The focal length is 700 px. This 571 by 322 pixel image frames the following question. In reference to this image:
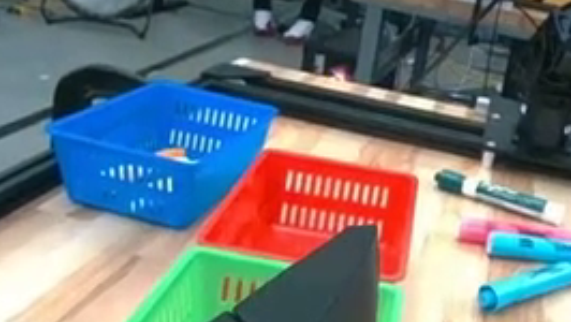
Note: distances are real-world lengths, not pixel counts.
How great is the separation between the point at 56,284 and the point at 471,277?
10.41 inches

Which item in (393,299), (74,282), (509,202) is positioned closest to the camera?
(393,299)

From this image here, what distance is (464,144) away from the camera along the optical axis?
716mm

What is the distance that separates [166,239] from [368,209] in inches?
5.52

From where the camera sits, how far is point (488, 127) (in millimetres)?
734

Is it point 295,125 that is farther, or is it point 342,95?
point 342,95

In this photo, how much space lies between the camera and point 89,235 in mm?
501

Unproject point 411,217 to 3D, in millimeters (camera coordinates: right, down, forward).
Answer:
(82, 37, 448)

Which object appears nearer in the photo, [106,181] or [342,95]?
[106,181]

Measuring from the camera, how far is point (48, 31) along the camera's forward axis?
4.203 metres

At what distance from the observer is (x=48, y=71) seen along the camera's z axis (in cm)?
354.1

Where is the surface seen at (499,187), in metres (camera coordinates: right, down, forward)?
(0.193, 0.025, 0.612)

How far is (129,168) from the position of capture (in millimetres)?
504

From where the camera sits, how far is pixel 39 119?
3.000 metres

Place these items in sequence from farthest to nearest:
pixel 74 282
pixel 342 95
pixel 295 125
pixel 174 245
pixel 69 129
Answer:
pixel 342 95, pixel 295 125, pixel 69 129, pixel 174 245, pixel 74 282

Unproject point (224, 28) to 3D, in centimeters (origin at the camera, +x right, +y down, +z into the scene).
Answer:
(-33.7, -77.5, 423.7)

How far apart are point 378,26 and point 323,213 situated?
1524 millimetres

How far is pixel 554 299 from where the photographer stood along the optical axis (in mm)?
470

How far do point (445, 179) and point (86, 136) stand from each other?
0.299m

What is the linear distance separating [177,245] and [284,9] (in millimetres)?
3757

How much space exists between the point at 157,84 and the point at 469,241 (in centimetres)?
29.6

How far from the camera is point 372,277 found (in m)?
0.095

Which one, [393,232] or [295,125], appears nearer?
[393,232]
